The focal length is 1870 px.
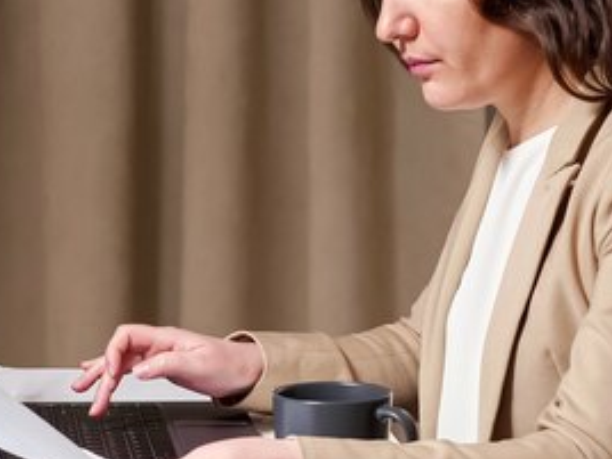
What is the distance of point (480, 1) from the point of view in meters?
1.59

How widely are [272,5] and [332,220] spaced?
35 centimetres

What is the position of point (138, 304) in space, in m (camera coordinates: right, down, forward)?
(-0.27, 0.12, 3.04)

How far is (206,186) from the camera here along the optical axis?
2.93 meters

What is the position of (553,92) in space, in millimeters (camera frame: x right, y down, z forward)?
(222, -123, 1667)

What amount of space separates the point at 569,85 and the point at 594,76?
3 cm

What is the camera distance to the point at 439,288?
1741 mm

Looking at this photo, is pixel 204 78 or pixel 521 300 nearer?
pixel 521 300

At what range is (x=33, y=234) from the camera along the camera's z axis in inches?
119

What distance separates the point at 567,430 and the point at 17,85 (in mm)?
1807

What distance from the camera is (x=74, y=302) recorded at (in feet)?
9.79

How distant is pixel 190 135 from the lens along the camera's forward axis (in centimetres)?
293

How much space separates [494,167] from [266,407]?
1.03 feet

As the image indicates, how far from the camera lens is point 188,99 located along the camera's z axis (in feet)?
9.62

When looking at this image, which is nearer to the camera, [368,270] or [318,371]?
[318,371]

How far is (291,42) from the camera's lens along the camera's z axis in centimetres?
293

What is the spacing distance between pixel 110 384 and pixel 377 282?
1.29m

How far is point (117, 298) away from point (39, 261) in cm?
16

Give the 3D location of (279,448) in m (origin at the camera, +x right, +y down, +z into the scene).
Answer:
(-0.02, 0.15, 1.27)

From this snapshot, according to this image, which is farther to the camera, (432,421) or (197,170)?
(197,170)

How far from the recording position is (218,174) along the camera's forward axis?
9.59 ft
